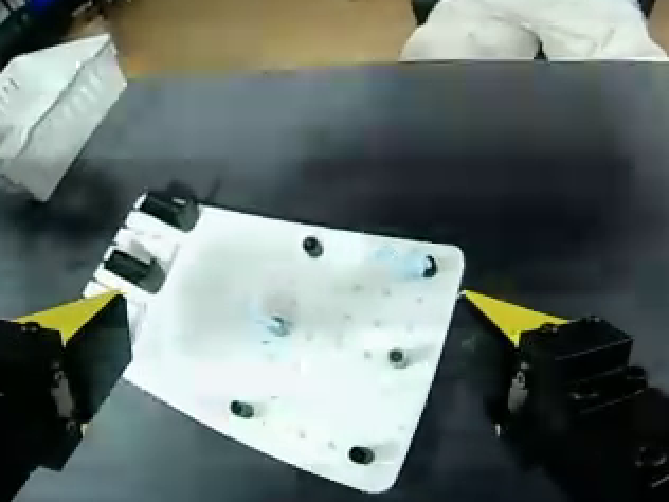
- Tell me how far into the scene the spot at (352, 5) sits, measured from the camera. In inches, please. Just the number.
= 69.4
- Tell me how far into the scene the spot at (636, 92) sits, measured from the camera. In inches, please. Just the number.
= 11.4
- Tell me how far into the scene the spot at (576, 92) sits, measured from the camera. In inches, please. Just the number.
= 12.2
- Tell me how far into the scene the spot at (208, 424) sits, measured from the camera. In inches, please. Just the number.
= 10.8
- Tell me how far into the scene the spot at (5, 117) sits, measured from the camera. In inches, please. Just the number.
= 24.4
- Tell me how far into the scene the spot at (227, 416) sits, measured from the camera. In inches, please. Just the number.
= 10.8
